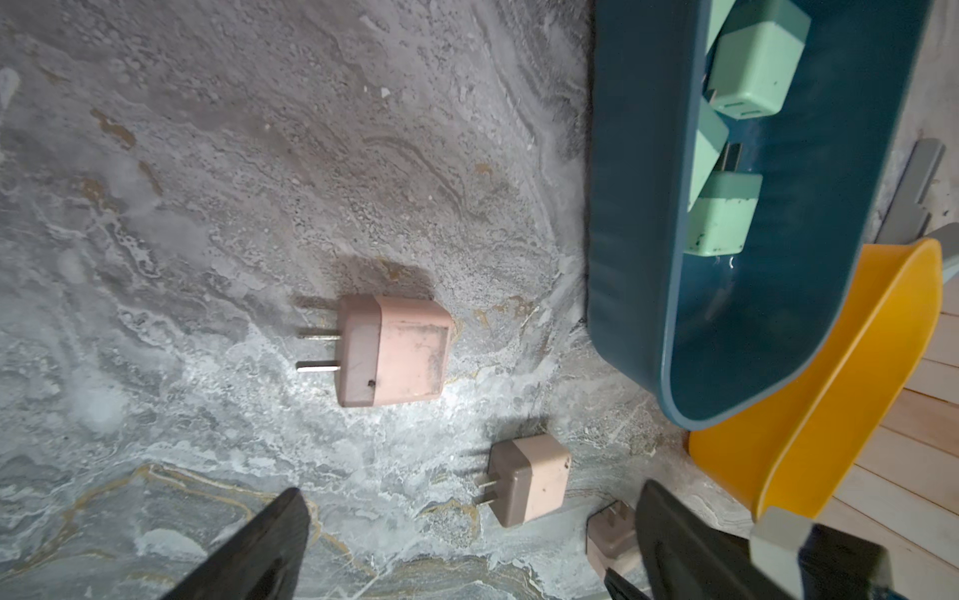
The beige plug seen at 527,473 — how wide is it in reality?
A: 0.11m
B: 0.05m
B
what depth is the beige plug seen at 527,473 at
A: 0.09m
B: 0.13m
C: 0.28m
D: 0.19m
D
the depth at the blue tray seen at 714,328?
A: 0.14m
B: 0.24m
C: 0.08m
D: 0.42m
B
